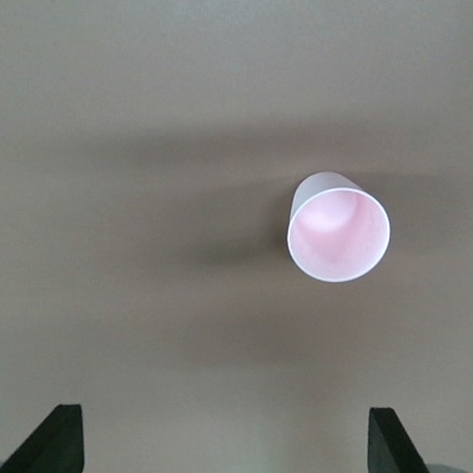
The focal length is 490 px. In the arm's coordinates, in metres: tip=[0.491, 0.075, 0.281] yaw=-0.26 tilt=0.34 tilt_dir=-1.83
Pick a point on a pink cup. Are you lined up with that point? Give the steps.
Pink cup: pixel (338, 229)
Spot straight below the gripper: (245, 169)
Gap right in the picture ≈ 0.084 m
Gap up in the picture ≈ -0.056 m
Picture right, in the arm's axes = (cos(yaw), sin(yaw)) = (cos(-0.26), sin(-0.26)) = (0.966, -0.257)
Picture up, in the arm's axes = (-sin(yaw), cos(yaw)) = (0.257, 0.966)
Move = gap right × picture right + gap up × picture up = 0.084 × (0.966, -0.257) + (-0.056) × (0.257, 0.966) = (0.067, -0.076) m
New position = tip + move = (0.491, 0.075) + (0.067, -0.076) = (0.558, -0.001) m
Length of the move = √(0.067² + (-0.076)²) = 0.101 m
Lined up (within 0.02 m)? 0.101 ≥ 0.02, so no
